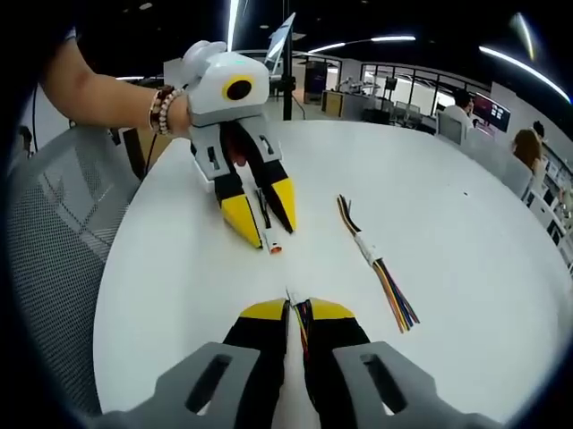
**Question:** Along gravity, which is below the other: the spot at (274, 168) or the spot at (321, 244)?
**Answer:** The spot at (321, 244).

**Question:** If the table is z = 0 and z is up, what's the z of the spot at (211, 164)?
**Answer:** 6 cm.

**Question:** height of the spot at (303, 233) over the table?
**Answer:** 0 cm.

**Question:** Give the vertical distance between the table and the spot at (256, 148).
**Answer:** 6 cm.

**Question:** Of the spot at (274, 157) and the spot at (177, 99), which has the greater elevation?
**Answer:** The spot at (177, 99).

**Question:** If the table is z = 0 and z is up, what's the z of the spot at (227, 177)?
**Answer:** 5 cm.

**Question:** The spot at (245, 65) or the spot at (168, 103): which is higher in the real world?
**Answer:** The spot at (245, 65).

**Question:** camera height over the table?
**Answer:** 13 cm.

